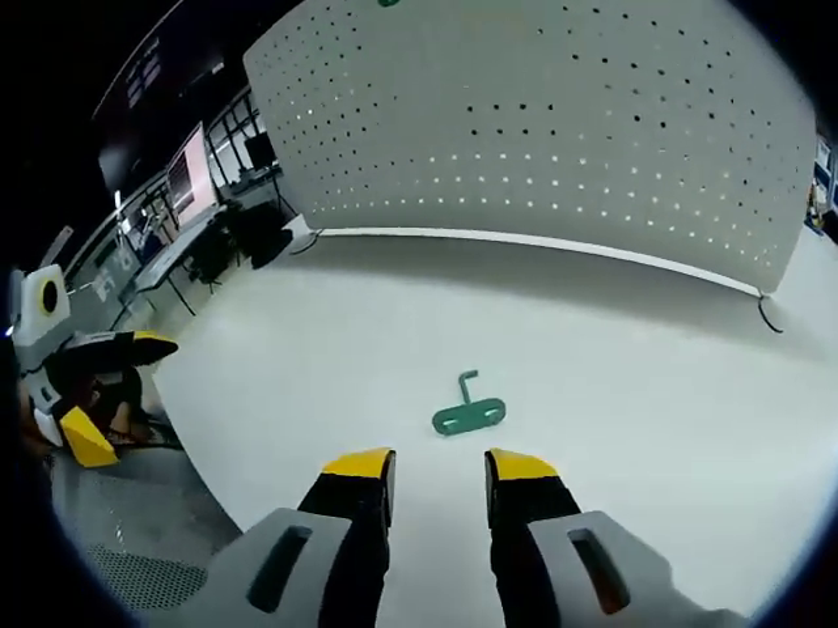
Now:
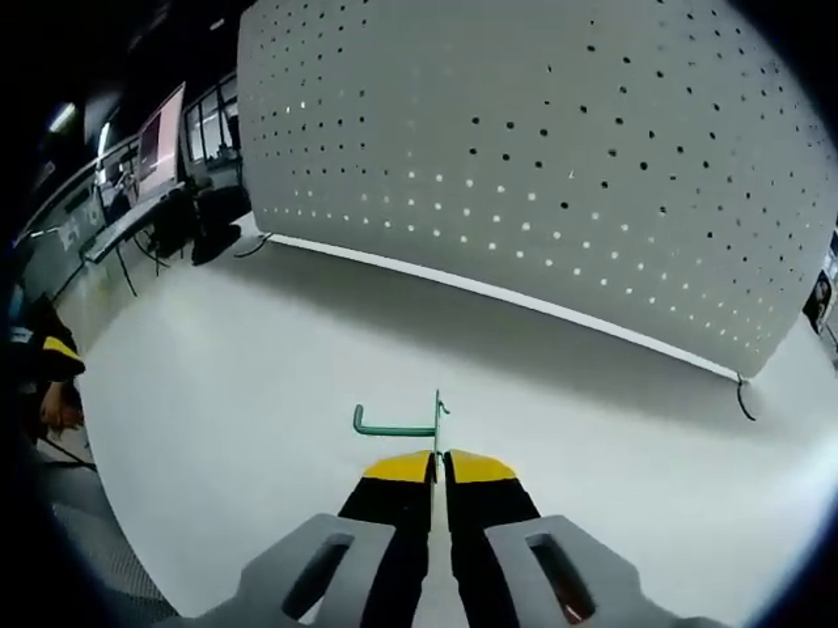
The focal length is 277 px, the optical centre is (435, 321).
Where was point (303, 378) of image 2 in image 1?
[373, 324]
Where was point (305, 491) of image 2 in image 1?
[382, 402]
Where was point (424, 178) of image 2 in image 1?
[443, 159]
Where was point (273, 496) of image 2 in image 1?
[355, 413]
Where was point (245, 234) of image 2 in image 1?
[297, 235]
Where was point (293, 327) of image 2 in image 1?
[359, 292]
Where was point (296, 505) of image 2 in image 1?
[375, 415]
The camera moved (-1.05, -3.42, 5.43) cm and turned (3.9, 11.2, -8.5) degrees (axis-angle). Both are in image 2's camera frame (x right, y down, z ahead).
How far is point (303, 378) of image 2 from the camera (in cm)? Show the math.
Match in image 1: (373, 324)
Lens distortion: too large to triangulate
Estimated depth ≈ 18.2 cm
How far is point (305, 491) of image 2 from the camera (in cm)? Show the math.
Match in image 1: (382, 402)
Lens distortion: too large to triangulate
Estimated depth ≈ 12.4 cm
